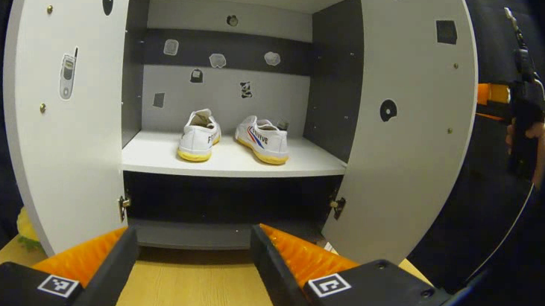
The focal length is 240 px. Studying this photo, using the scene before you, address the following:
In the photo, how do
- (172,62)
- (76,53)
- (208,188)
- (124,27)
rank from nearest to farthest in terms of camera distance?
(76,53) < (124,27) < (172,62) < (208,188)

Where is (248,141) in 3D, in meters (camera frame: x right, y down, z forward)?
(-0.054, -0.029, 0.538)

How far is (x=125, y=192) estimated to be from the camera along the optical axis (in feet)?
1.34

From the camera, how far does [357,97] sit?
18.50 inches

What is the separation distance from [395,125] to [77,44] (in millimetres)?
462

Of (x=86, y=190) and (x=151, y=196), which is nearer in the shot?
(x=86, y=190)

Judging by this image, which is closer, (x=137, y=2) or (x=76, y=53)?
(x=76, y=53)

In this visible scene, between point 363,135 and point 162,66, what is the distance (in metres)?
0.52

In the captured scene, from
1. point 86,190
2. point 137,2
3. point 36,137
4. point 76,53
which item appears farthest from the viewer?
point 137,2

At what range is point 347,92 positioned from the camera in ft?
1.65

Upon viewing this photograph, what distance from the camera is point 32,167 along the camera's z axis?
120mm

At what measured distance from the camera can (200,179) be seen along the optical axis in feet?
2.24

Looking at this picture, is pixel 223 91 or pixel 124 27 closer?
pixel 124 27

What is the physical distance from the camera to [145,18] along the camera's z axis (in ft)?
1.48

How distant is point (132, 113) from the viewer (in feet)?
1.51

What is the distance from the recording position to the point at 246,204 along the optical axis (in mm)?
649

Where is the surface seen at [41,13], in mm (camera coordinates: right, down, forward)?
(-169, -120, 85)

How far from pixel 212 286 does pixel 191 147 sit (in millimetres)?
379

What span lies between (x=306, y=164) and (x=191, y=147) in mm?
238

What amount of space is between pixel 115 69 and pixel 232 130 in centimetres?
41.2

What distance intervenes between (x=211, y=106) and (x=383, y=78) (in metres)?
0.45

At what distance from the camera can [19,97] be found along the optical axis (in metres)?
0.09

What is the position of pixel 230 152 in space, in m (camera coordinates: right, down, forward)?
(-0.090, -0.002, 0.515)
